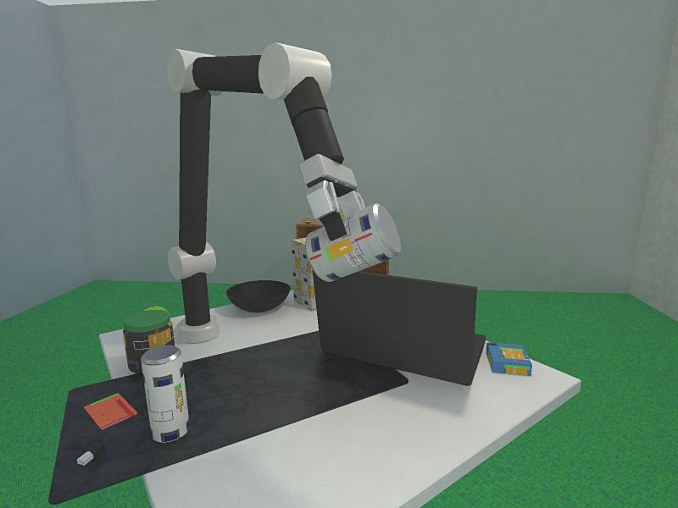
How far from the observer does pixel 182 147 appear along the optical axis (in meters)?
0.774

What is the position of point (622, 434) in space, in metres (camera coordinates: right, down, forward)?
(1.270, 0.811, 1.799)

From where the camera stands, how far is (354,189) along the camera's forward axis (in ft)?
1.942

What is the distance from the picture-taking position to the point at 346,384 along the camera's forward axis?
72.9cm

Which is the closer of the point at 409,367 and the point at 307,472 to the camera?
the point at 307,472

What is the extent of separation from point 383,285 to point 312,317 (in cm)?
36.6

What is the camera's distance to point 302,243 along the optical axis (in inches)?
41.88

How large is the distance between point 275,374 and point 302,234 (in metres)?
1.629

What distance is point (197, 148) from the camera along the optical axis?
773 mm

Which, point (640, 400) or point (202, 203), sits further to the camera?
point (640, 400)

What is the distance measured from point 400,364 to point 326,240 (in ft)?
1.203

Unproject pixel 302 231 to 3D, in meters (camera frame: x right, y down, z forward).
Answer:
(-0.213, -0.133, 2.378)

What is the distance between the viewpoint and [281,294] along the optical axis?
3.740ft

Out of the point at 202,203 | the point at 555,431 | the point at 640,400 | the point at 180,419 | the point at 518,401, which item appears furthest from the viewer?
the point at 640,400

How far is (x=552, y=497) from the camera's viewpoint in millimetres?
1477

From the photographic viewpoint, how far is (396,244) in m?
0.517

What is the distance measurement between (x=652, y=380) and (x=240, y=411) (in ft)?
8.198
